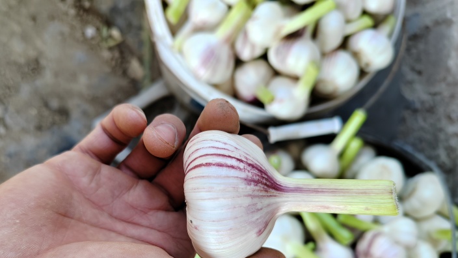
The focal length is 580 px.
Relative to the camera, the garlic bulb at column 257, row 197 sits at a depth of 33.1 centimetres.
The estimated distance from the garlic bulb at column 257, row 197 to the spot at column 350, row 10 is 20.8 centimetres.
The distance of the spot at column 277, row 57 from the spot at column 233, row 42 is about 3.9 centimetres.
